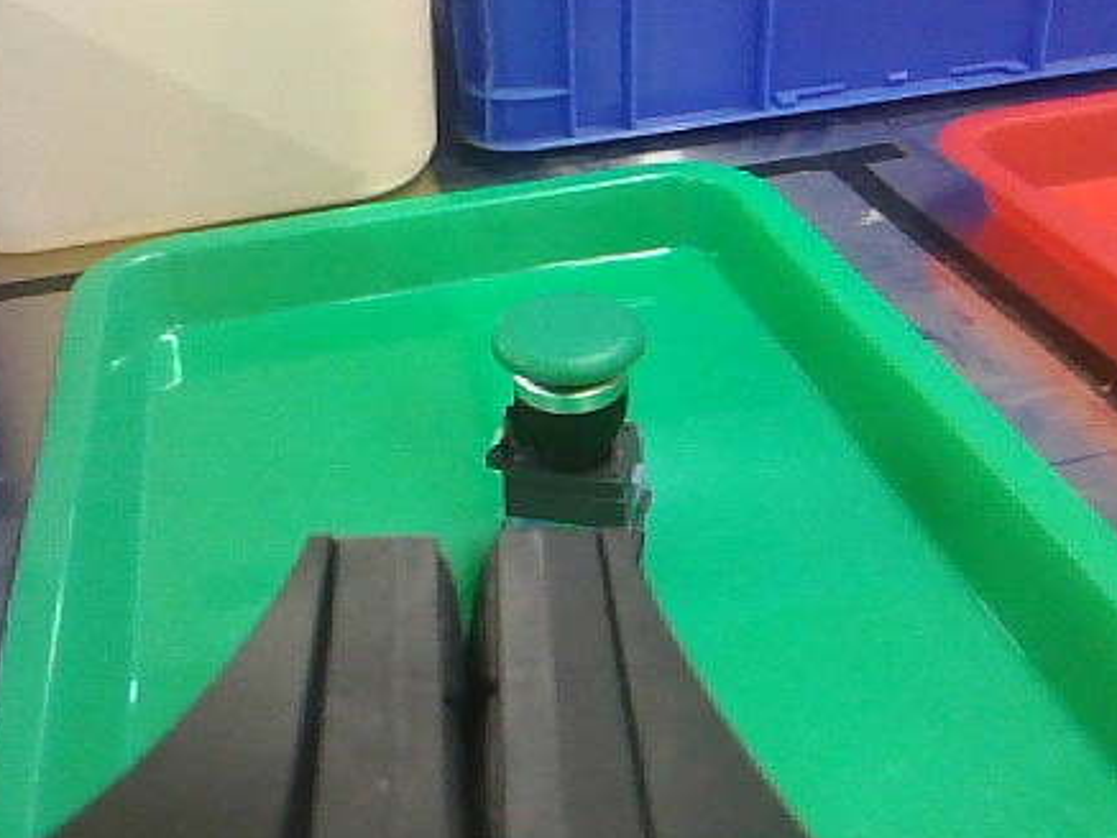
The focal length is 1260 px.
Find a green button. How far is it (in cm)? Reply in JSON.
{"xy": [553, 341], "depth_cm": 30.1}
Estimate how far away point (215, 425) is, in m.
0.42
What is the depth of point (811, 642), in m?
0.31
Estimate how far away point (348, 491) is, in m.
0.38
